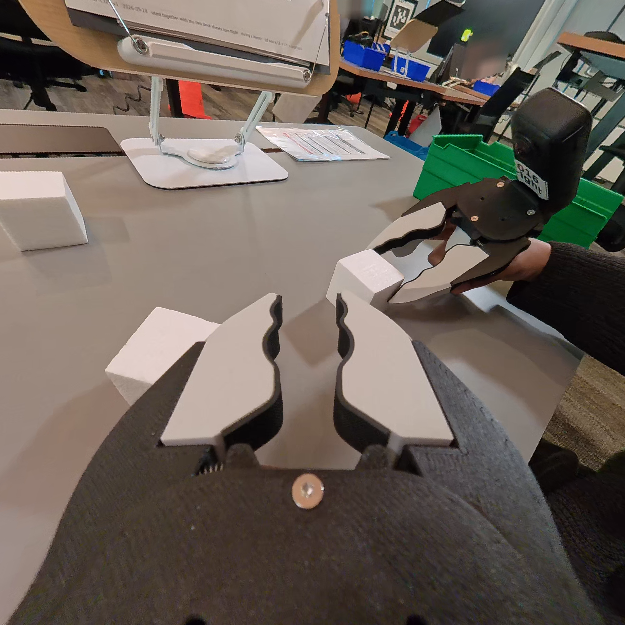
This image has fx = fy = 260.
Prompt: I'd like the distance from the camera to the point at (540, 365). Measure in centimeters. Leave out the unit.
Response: 28.1

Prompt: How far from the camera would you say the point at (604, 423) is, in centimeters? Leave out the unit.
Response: 116.8

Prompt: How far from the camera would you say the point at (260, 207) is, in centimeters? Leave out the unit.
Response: 37.2

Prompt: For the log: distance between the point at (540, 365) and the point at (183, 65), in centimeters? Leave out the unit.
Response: 48.6

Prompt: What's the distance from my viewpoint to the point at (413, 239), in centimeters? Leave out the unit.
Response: 27.8

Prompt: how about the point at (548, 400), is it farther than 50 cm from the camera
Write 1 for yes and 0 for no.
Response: 0

